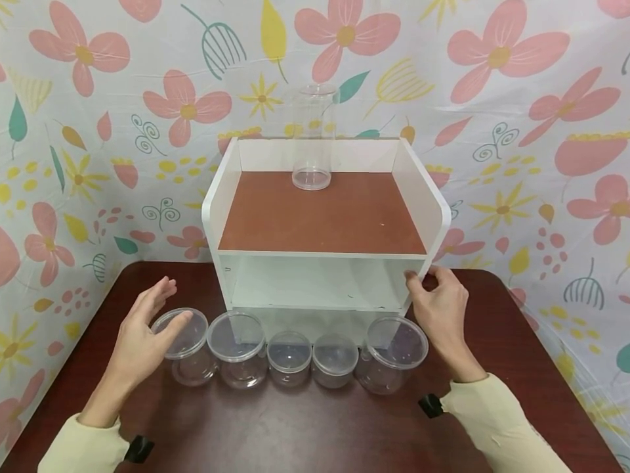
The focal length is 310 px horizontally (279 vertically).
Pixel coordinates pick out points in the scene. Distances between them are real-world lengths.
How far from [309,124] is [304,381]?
0.547 metres

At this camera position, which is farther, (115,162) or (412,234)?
(115,162)

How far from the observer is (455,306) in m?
0.437

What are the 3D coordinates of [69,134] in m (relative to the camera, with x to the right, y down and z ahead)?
(-0.462, -0.214, 0.545)

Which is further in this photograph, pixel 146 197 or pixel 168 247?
pixel 168 247

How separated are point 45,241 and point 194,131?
0.334 meters

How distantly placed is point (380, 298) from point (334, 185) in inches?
9.93

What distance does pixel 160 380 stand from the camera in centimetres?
58.6

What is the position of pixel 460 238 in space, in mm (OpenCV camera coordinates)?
(341, 5, 777)

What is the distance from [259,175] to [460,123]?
14.56 inches

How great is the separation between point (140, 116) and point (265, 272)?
0.390 m

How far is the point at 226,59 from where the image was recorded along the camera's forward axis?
475mm

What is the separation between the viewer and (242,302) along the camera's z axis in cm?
55.6

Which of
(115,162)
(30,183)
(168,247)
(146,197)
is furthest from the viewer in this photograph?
(168,247)

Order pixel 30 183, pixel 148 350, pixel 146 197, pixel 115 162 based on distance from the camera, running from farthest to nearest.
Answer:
pixel 146 197 → pixel 115 162 → pixel 30 183 → pixel 148 350

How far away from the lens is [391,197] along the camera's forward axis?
0.576m

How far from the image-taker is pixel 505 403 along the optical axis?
1.268 ft

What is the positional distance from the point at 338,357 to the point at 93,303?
568mm

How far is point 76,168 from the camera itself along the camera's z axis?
58.9 centimetres

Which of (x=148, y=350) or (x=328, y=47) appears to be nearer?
(x=148, y=350)

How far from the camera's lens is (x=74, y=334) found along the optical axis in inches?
24.23

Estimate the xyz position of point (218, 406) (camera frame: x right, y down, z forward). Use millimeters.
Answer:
(-179, 350, 564)

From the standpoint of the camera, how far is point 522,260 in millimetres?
805
